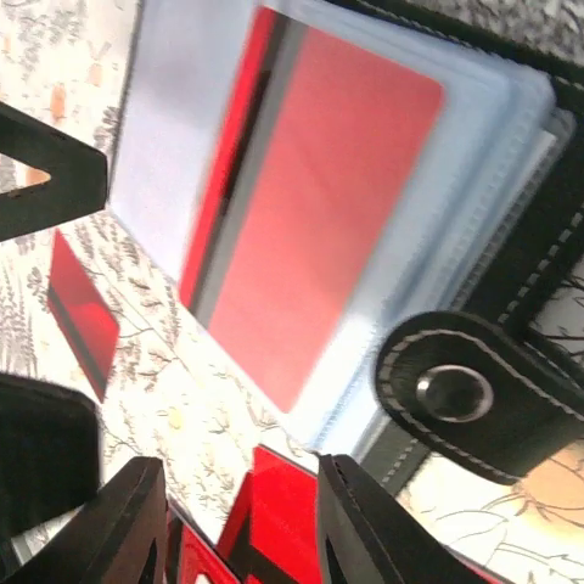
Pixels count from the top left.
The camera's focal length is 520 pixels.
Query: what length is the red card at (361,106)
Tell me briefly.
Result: That's around 8.4 centimetres.
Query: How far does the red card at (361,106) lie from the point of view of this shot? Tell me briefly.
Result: The camera is 10.4 centimetres from the red card at (361,106).
